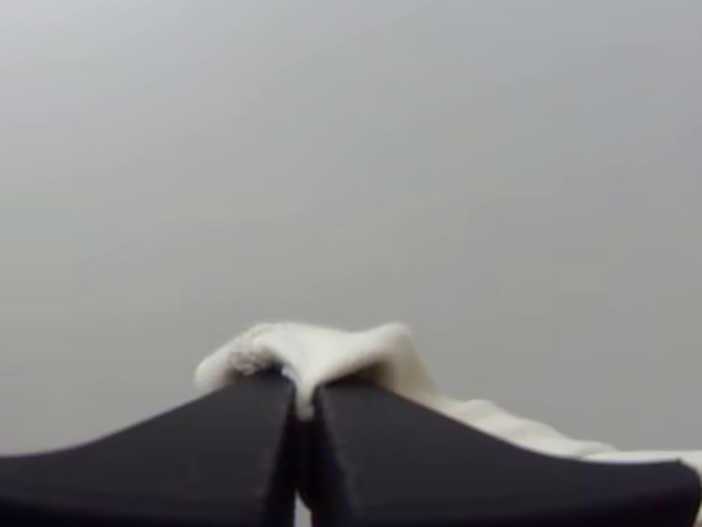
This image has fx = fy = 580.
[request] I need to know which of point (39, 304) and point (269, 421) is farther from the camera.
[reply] Point (39, 304)
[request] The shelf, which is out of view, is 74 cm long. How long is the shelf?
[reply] 74 cm
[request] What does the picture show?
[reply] Two black gripper fingers hold a piece of white cloth in front of a plain grey surface.
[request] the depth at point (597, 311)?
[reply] Roughly 14.6 inches
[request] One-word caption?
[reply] Cloth
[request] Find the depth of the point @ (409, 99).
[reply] Roughly 15.2 inches
